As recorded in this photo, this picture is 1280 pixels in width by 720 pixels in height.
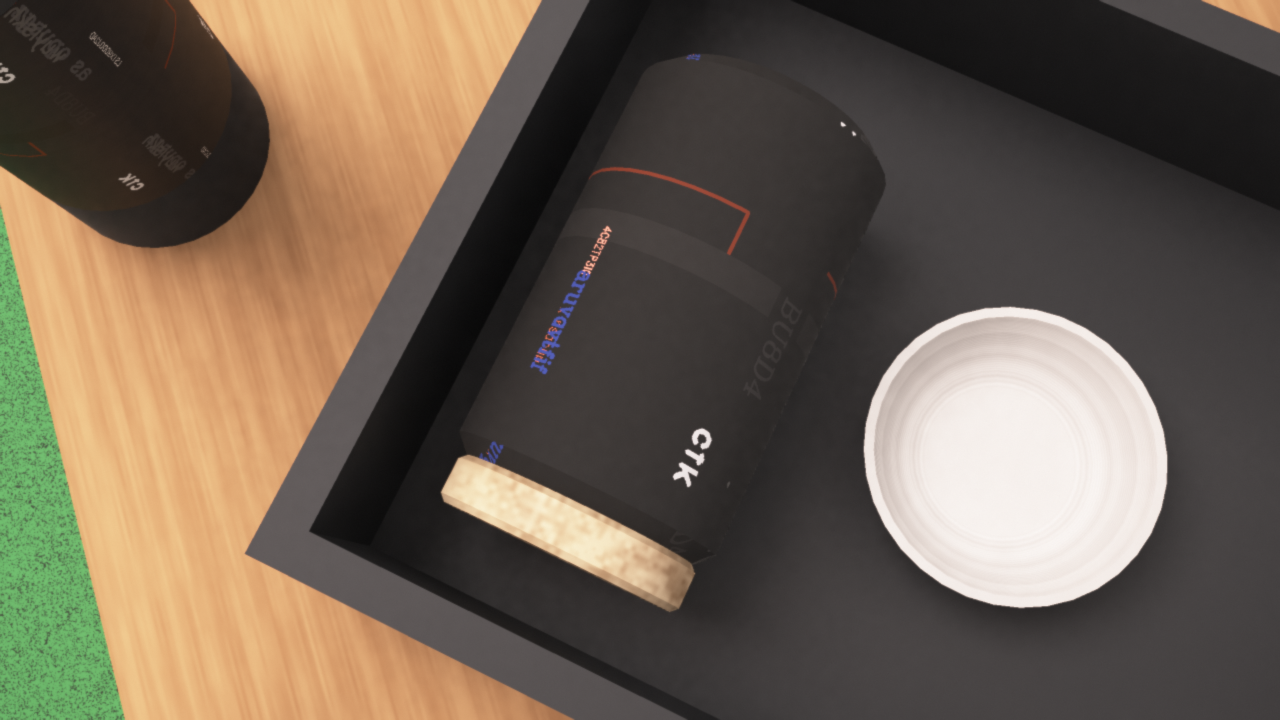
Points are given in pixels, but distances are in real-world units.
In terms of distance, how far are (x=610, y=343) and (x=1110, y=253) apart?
0.631 ft

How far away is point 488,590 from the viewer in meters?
0.40

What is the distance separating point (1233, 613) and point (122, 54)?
1.213 feet

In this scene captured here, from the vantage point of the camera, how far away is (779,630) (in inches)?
15.42

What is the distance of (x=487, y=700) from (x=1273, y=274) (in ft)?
0.98

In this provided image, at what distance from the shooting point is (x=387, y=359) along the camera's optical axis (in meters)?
0.34

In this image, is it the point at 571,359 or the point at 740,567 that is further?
the point at 740,567

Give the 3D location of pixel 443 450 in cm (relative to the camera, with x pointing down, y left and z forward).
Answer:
(3.0, 6.5, 40.5)

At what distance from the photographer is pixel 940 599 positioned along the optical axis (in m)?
0.39

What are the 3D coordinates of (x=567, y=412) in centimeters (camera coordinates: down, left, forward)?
(1.4, 1.9, 32.4)

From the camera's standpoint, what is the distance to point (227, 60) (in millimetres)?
395

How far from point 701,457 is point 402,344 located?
88mm

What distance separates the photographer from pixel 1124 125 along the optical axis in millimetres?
413

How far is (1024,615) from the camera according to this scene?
1.286ft

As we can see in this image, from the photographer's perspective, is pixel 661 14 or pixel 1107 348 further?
pixel 661 14

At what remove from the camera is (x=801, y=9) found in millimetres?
435

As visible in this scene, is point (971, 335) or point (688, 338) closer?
point (688, 338)

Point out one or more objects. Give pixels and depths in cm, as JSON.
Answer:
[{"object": "jar", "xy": [669, 324], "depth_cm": 32.7}]
